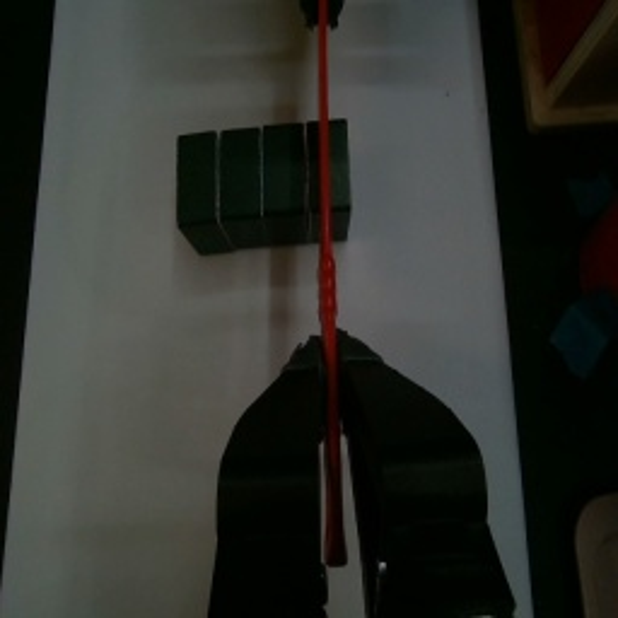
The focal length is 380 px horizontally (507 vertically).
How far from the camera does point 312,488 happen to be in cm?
7.1

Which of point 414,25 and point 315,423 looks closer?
point 315,423

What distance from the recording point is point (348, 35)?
0.242 metres

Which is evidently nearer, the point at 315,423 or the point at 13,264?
the point at 315,423

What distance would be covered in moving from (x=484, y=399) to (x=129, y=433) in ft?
0.643

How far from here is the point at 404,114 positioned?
231mm

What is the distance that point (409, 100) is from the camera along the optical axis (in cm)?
23.3

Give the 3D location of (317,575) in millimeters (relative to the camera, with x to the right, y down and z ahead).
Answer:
(1, 36, 68)

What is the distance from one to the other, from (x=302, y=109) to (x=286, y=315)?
3.88 inches

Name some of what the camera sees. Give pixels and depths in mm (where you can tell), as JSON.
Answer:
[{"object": "sushi roll", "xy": [261, 189], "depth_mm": 185}, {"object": "knife", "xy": [322, 194]}]

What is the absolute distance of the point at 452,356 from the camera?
0.685ft

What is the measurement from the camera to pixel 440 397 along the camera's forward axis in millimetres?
206

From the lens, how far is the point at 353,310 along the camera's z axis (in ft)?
0.703

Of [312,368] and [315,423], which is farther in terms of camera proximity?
[312,368]

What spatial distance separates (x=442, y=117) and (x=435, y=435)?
0.194 metres

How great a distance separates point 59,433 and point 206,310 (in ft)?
0.317

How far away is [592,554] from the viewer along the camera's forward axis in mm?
191

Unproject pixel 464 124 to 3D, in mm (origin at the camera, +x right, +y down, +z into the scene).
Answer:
(93, -85, 229)
